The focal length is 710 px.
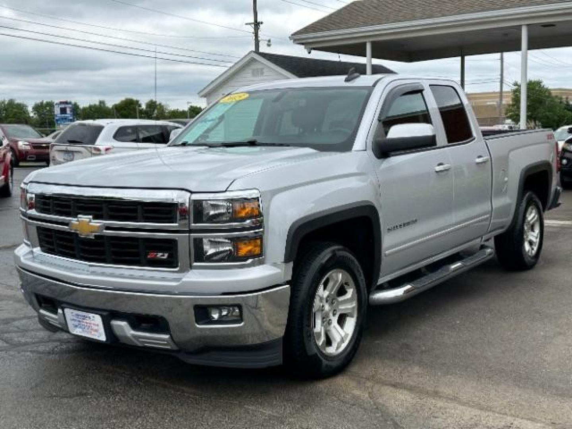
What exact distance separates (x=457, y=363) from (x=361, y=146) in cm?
157

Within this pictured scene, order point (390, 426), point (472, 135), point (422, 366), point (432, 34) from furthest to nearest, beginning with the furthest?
point (432, 34)
point (472, 135)
point (422, 366)
point (390, 426)

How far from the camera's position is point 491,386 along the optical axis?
4.25 m

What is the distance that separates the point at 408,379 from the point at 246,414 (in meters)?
1.09

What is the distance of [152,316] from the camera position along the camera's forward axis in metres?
3.83

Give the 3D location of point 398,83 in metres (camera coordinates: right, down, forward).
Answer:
(0.88, -1.03, 5.52)

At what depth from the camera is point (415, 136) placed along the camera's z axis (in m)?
4.88

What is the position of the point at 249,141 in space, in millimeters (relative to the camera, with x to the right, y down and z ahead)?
(-267, -535, 5195)

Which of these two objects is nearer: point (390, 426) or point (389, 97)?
point (390, 426)

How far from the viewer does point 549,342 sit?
5.04 metres

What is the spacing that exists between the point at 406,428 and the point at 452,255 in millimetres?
2918

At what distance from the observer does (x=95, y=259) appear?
13.3ft

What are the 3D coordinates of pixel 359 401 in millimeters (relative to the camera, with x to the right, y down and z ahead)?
(421, 1068, 4043)

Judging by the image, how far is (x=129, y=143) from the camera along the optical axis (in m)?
15.3

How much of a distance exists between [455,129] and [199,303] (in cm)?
326

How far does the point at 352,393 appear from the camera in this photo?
4160 millimetres

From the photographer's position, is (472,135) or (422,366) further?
(472,135)

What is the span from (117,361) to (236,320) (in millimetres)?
1369

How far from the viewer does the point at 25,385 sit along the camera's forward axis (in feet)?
14.2

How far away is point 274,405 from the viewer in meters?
4.00

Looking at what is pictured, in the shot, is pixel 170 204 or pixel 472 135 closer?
pixel 170 204

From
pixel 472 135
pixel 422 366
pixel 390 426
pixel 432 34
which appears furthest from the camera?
pixel 432 34

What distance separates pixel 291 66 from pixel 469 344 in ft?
71.3
